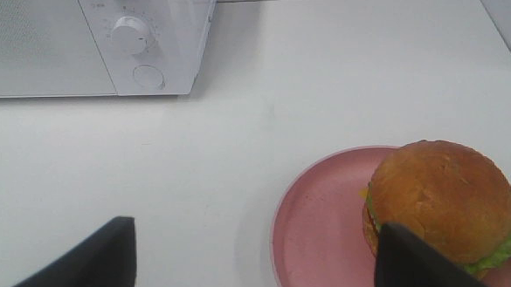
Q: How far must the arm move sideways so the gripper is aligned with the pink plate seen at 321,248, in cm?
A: 5.9 right
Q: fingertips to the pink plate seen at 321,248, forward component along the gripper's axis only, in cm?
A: 22.6
